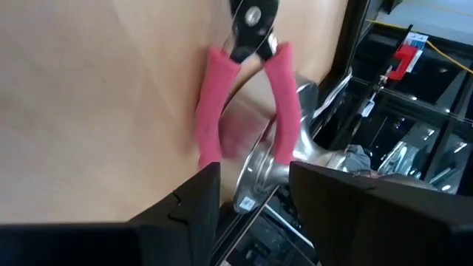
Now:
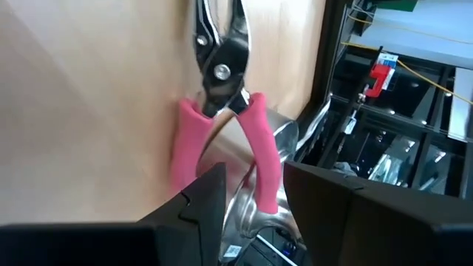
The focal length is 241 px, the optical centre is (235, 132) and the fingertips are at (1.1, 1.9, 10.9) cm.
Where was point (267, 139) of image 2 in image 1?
[292, 89]
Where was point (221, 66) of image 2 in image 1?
[253, 10]
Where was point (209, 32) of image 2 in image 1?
out of view
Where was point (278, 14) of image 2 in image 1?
out of view
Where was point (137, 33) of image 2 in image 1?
out of view
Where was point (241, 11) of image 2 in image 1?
out of view
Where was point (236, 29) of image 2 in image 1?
out of view
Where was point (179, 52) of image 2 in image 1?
[213, 2]
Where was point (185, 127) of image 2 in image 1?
[212, 72]
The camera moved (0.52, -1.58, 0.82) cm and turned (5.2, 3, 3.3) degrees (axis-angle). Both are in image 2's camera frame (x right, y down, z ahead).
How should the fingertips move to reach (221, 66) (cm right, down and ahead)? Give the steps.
Same point in image 1: (253, 10)
Lens distortion: small
Corrected for the turn = (253, 10) rotated by (-5.2, -3, -3.3) degrees = (234, 36)
Disparity in y = 36 - 66 = -30 px
Pixels from centre = 36 - 132 = -96 px
Depth = (focal length * move down - pixels from centre * move ahead) / disparity = (241 * (-1.58) - (-96) * 0.82) / (-30) = (-380.78 - (-78.72)) / (-30) = -302.06 / (-30) = 10.1 cm
Right of the camera = (x - centre x) * depth / focal length = (221 - 235) * 10.1 / 241 = -0.6 cm
Down from the camera = (y - centre y) * depth / focal length = (66 - 132) * 10.1 / 241 = -2.8 cm
From the fingertips = (right, down, depth) - fingertips = (-0.6, -2.8, 10.1) - (1.1, 1.9, 10.9) = (-1.7, -4.7, -0.8) cm
Between the fingers? no
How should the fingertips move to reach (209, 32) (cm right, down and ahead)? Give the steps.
Same point in image 1: out of view, so can't triangulate
Estimated depth ≈ 10.2 cm
Right of the camera = (x - centre x) * depth / focal length = (209 - 235) * 10.2 / 241 = -1.1 cm
Down from the camera = (y - centre y) * depth / focal length = (32 - 132) * 10.2 / 241 = -4.2 cm
From the fingertips = (right, down, depth) - fingertips = (-1.1, -4.2, 10.2) - (1.1, 1.9, 10.9) = (-2.2, -6.1, -0.7) cm
Between the fingers? no
